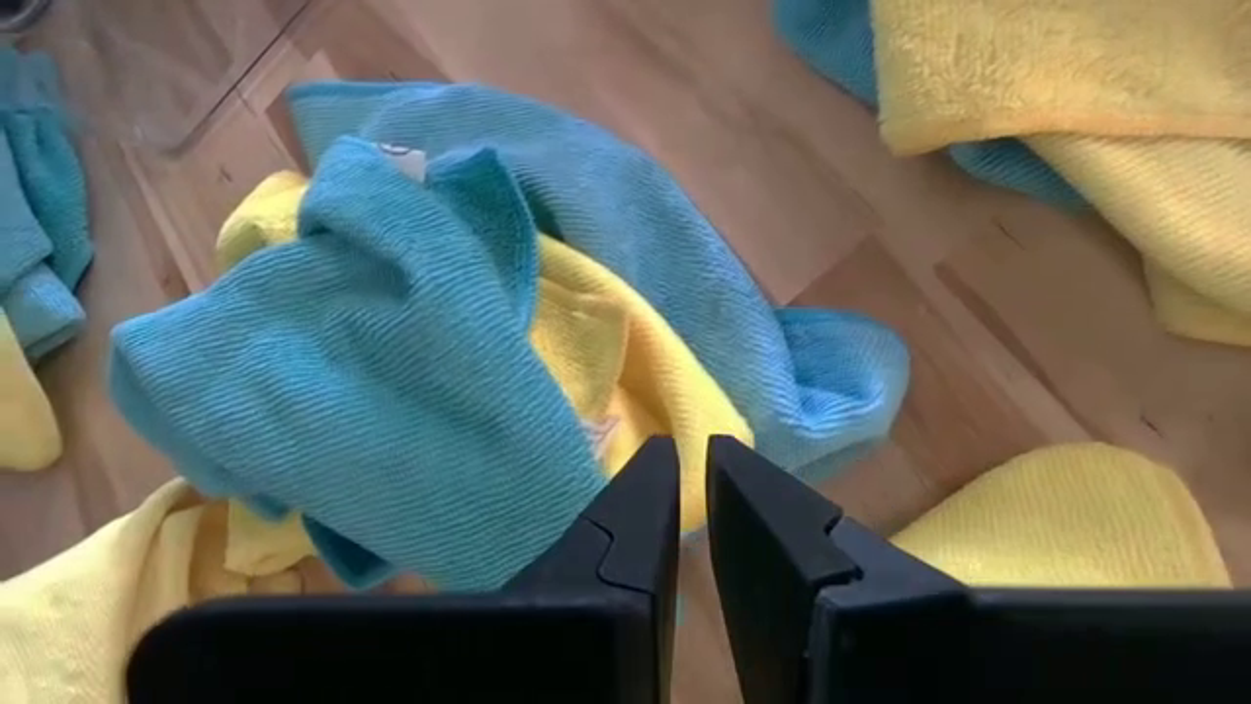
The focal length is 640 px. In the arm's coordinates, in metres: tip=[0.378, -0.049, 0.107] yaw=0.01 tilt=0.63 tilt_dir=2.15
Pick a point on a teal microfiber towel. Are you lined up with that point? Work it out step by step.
Teal microfiber towel: pixel (341, 390)
Spot straight below the gripper: (792, 456)
Gap right in the image ≈ -0.106 m
Gap up in the image ≈ 0.017 m
Image right, in the arm's axes = (cos(yaw), sin(yaw)) = (cos(0.01), sin(0.01)) = (1.000, 0.010)
Image up, in the arm's axes = (-sin(yaw), cos(yaw)) = (-0.010, 1.000)
Move = gap right × image right + gap up × image up = -0.106 × (1.000, 0.010) + 0.017 × (-0.010, 1.000) = (-0.106, 0.016) m
Target = tip + move = (0.378, -0.049) + (-0.106, 0.016) = (0.272, -0.033) m
Distance to move = √((-0.106)² + 0.016²) = 0.107 m
Lined up (within 0.02 m)? 0.107 ≥ 0.02, so no
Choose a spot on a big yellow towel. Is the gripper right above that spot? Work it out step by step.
Big yellow towel: pixel (1109, 79)
Spot straight below the gripper: (792, 456)
Gap right in the image ≈ 0.087 m
Gap up in the image ≈ 0.093 m
Image right, in the arm's axes = (cos(yaw), sin(yaw)) = (cos(0.01), sin(0.01)) = (1.000, 0.010)
Image up, in the arm's axes = (-sin(yaw), cos(yaw)) = (-0.010, 1.000)
Move = gap right × image right + gap up × image up = 0.087 × (1.000, 0.010) + 0.093 × (-0.010, 1.000) = (0.086, 0.094) m
Target = tip + move = (0.378, -0.049) + (0.086, 0.094) = (0.464, 0.045) m
Distance to move = √(0.086² + 0.094²) = 0.127 m
Lined up (within 0.02 m)? 0.127 ≥ 0.02, so no
